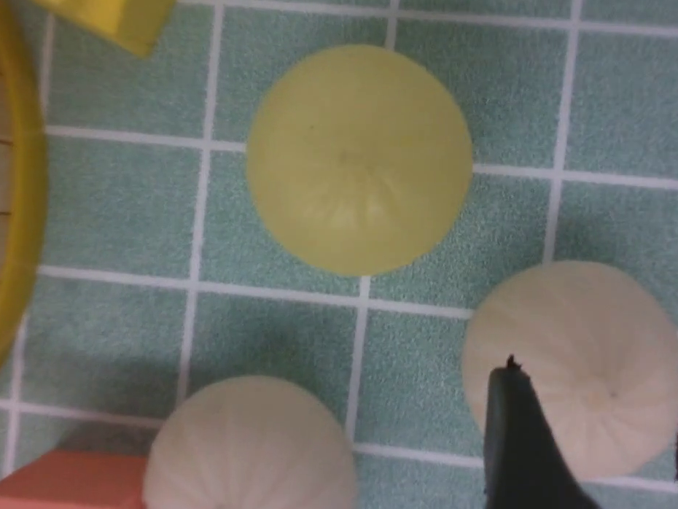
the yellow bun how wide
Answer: Around 53 mm.
